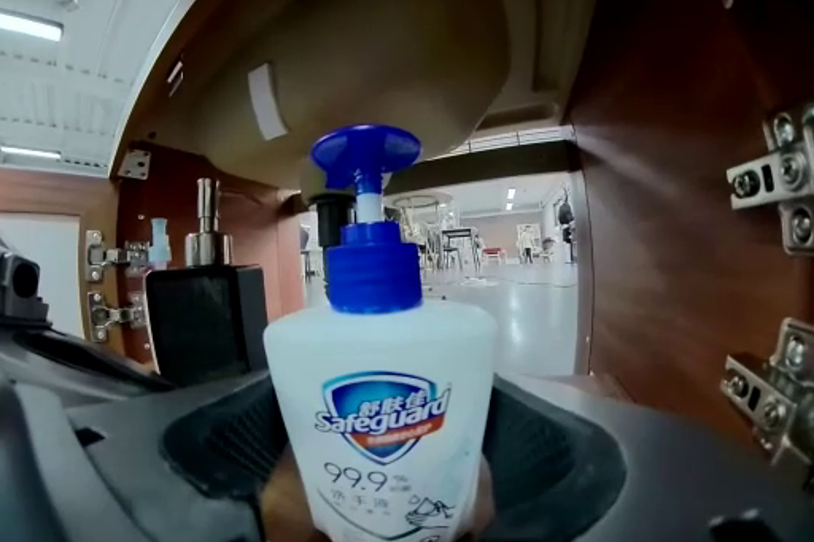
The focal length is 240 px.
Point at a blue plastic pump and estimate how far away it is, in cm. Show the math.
Pixel: (374, 274)
Endpoints: (366, 124), (366, 312)
Size in pixels = 312 - 124 = 188 px
Actual size ≈ 4.9 cm
Distance from the camera = focal length · actual size / size in pixels = 240 · 4.9 / 188 = 6.3 cm
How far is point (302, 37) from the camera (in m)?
0.126
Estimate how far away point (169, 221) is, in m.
0.294
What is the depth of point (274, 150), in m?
0.204
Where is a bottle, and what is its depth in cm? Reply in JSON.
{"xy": [380, 375], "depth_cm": 5.3}
